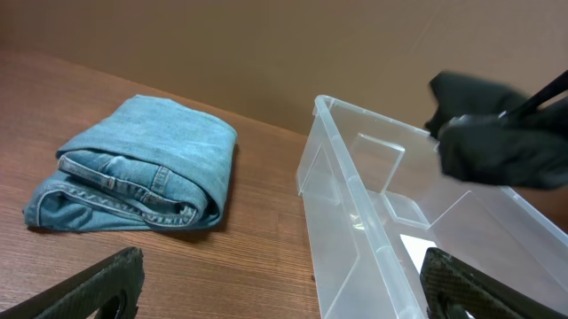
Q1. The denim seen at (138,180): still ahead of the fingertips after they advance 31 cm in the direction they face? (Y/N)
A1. N.

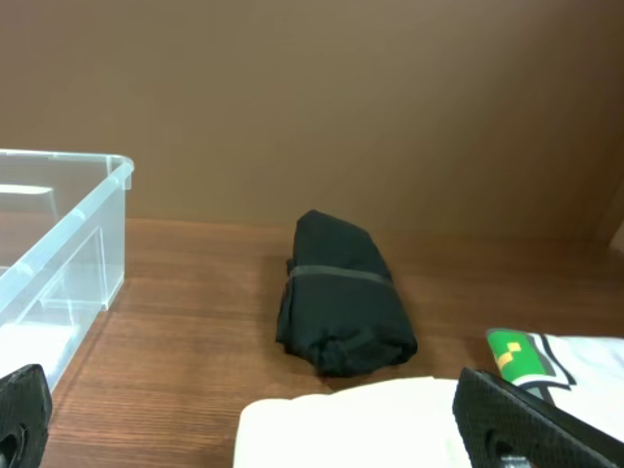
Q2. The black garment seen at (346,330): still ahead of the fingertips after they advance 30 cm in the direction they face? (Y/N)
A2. N.

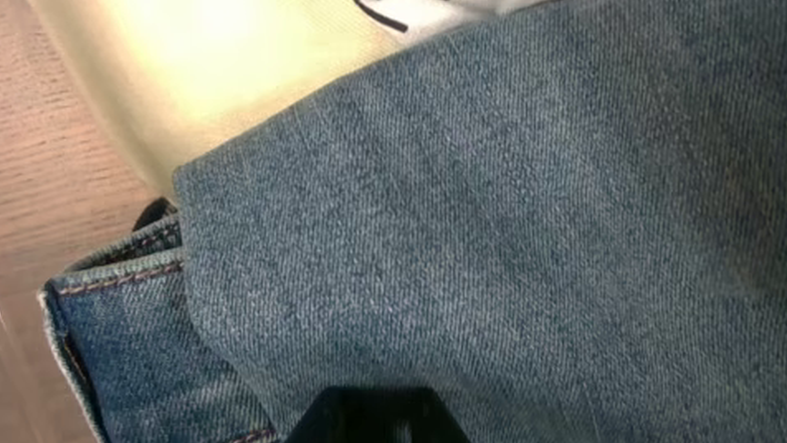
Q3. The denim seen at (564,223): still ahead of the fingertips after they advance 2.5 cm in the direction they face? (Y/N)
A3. N.

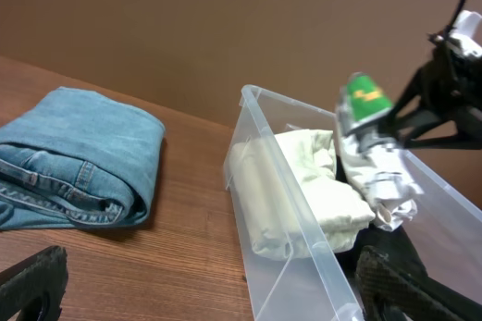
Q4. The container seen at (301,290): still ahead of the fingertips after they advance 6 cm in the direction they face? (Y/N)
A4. Y.

